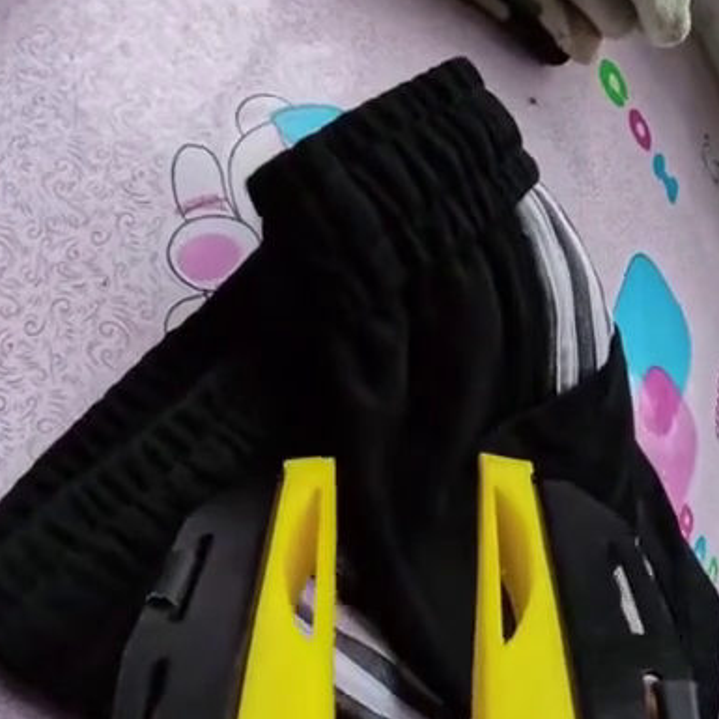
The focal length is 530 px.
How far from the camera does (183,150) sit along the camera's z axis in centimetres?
19.4

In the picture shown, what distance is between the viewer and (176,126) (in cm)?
19.3

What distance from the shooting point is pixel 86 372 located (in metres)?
0.166

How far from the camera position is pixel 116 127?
0.592 feet

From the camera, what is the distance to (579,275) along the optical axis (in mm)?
200

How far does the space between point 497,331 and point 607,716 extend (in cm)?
13.9

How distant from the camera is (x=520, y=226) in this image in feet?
0.596

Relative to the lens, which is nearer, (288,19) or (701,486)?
(288,19)

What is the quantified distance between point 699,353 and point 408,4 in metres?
0.387

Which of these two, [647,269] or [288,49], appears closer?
[288,49]

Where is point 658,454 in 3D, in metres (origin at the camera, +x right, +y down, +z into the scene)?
(0.240, 0.068, 0.375)

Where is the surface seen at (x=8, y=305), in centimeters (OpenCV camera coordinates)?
(-11.6, -2.3, 15.4)

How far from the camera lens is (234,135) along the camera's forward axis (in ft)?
0.675

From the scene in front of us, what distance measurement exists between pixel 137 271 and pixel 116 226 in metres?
0.018

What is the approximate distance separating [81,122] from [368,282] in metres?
0.126

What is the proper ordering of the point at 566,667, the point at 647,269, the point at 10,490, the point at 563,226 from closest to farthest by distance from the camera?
the point at 566,667 → the point at 10,490 → the point at 563,226 → the point at 647,269

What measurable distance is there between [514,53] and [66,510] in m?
0.359

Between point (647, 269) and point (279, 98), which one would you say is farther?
point (647, 269)

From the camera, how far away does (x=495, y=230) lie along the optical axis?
17.4cm

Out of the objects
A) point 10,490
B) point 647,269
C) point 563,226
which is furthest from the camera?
point 647,269

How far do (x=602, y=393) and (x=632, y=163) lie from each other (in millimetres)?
271

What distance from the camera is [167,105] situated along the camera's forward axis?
19.2cm

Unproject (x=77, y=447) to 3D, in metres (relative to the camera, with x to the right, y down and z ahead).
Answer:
(-0.086, 0.023, 0.146)
